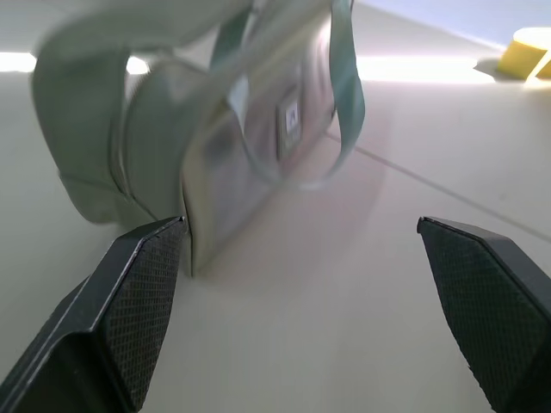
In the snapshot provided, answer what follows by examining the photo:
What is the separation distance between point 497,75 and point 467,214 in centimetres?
34.5

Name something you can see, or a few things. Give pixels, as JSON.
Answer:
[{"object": "pouch", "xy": [199, 146]}]

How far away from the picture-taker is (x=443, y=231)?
0.293ft

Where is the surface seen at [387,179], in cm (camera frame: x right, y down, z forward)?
(11.9, -2.7, 34.8)

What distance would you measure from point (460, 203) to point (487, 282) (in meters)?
0.30

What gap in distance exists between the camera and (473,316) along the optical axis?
74mm

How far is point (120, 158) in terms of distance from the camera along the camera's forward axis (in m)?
0.17

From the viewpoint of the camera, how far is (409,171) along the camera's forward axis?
0.36m

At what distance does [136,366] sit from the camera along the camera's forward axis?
0.215ft

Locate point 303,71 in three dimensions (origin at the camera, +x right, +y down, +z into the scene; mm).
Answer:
(22, -91, 231)

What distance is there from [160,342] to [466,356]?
0.07 metres

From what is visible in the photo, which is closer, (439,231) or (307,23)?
(439,231)

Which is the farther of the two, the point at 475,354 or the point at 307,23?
the point at 307,23

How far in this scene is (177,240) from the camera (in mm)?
95

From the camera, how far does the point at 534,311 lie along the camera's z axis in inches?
2.33

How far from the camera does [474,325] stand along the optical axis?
2.90 inches

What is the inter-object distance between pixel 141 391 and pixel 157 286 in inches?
0.86

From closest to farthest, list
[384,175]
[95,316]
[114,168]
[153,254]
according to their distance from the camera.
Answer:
[95,316]
[153,254]
[114,168]
[384,175]
